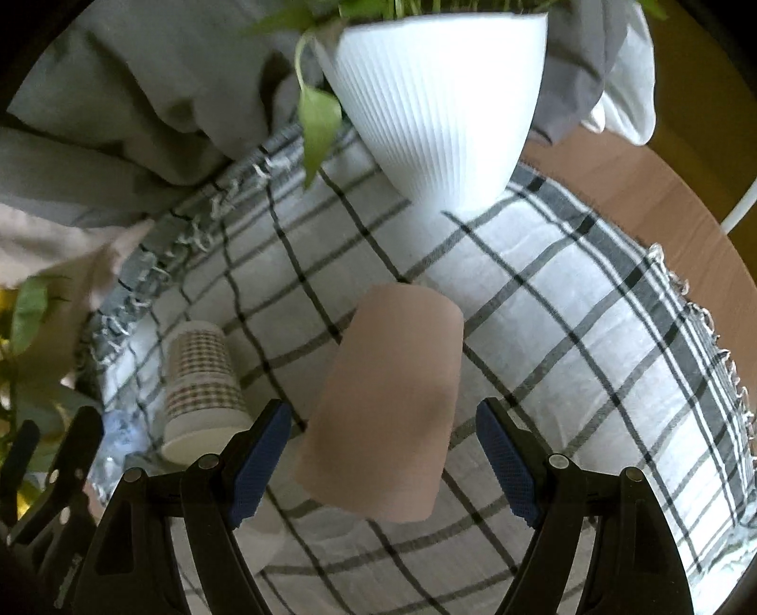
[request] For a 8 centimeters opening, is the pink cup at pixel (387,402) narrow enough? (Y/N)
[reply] Y
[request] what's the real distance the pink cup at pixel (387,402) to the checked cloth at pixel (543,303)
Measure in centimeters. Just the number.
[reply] 12.8
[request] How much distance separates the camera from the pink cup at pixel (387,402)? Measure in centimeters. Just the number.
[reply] 11.4
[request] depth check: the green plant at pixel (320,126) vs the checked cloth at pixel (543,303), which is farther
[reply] checked cloth
